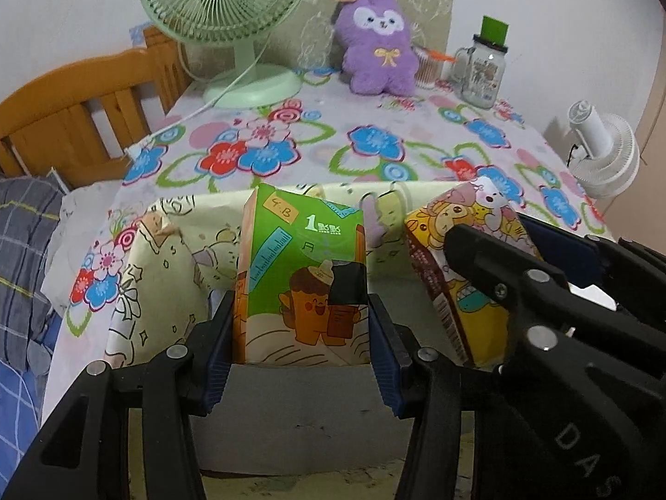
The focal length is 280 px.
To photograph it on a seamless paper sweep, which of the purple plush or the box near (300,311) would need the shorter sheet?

the box

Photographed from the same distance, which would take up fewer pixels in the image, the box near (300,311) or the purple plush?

the box

